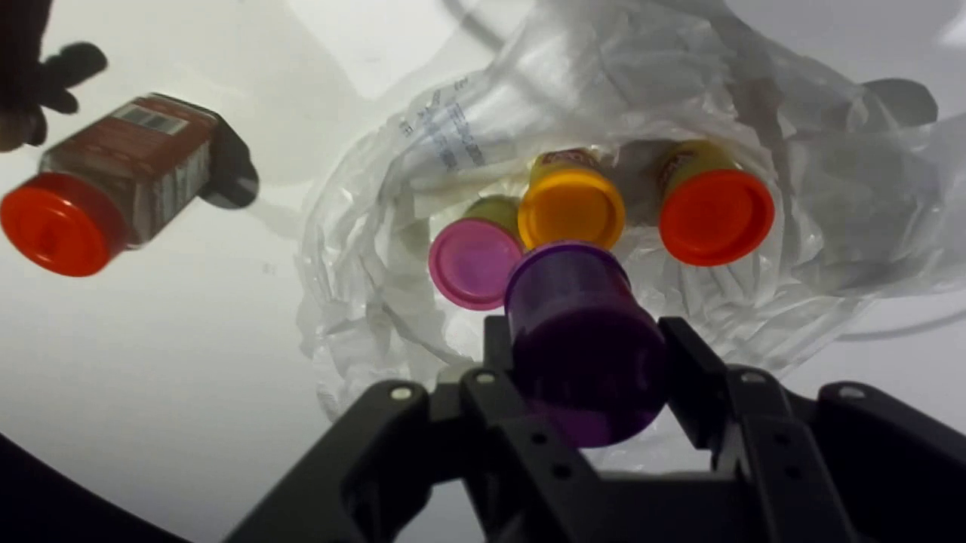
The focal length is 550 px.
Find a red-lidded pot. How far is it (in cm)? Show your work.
Location: (717, 219)
Endpoints: (672, 256), (742, 169)
Span in the image = sqrt((742 - 672)^2 + (256 - 169)^2) = 112 px
True span: about 5.0 cm
Distance = focal length * true span / span in the image = 550 * 5.0 / 112 = 24.6 cm
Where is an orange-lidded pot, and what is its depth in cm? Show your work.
Location: (571, 208)
Endpoints: (521, 203), (623, 203)
Span in the image = 623 - 521 = 102 px
True span: about 4.8 cm
Distance = focal length * true span / span in the image = 550 * 4.8 / 102 = 25.9 cm
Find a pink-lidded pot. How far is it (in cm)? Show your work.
Location: (477, 268)
Endpoints: (454, 302), (501, 195)
Span in the image = sqrt((501 - 454)^2 + (302 - 195)^2) = 117 px
True span: about 6.2 cm
Distance = focal length * true span / span in the image = 550 * 6.2 / 117 = 29.1 cm
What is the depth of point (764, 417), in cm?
10.3
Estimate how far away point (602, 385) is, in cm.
15.1
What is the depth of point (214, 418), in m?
0.477
